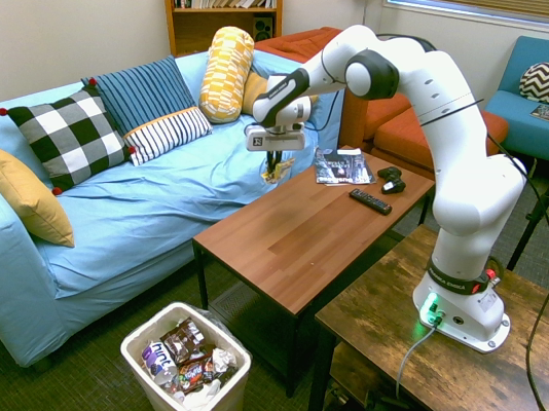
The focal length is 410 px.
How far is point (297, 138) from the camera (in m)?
1.368
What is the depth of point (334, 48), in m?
0.945
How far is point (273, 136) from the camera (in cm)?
133.2
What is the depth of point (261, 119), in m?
1.166
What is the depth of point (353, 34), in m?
0.907
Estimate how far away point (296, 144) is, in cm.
137.6
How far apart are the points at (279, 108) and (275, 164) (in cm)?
33.1
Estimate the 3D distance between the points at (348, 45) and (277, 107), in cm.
27.2
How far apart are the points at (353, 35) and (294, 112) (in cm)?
32.6
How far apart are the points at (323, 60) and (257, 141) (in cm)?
42.1
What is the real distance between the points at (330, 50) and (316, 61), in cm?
5.9
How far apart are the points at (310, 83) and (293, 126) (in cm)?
30.9
